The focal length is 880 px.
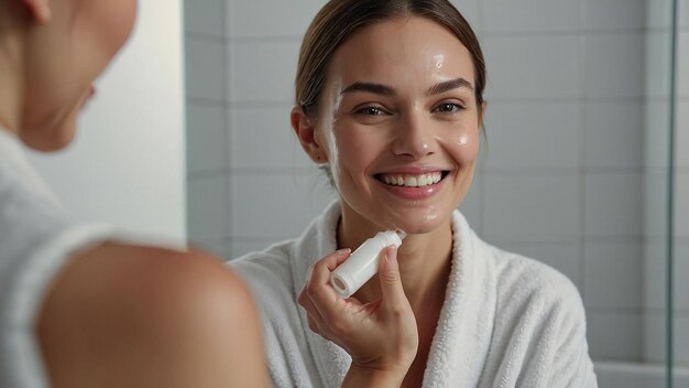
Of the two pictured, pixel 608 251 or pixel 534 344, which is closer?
pixel 534 344

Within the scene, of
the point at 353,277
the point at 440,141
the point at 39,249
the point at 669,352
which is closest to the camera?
the point at 39,249

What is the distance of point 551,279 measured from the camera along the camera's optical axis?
1136 mm

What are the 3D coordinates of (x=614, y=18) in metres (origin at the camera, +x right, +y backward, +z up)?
(0.46, -1.49, 0.30)

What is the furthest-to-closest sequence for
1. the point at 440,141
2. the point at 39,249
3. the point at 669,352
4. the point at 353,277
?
the point at 669,352
the point at 440,141
the point at 353,277
the point at 39,249

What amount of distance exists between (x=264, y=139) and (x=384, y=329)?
2.48ft

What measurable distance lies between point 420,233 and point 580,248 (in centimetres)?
60

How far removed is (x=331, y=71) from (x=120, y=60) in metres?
0.77

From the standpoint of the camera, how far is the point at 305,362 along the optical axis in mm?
1118

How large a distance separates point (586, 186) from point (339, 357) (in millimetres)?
636

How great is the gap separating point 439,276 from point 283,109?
516mm

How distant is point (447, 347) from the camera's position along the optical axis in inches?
42.4

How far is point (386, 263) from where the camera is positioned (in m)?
0.86

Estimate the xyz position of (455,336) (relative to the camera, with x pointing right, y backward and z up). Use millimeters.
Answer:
(137, -1082, -176)

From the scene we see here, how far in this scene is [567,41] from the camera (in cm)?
149

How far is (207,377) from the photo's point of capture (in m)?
0.29

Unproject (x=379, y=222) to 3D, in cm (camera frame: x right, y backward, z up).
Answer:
(4, -104, -3)

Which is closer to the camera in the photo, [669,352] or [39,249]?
[39,249]

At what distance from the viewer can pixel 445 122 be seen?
100 centimetres

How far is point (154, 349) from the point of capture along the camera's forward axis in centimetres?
28

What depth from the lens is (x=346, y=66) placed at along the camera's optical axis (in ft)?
3.40

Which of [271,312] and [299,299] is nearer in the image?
[299,299]

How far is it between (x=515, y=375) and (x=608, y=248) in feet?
1.80
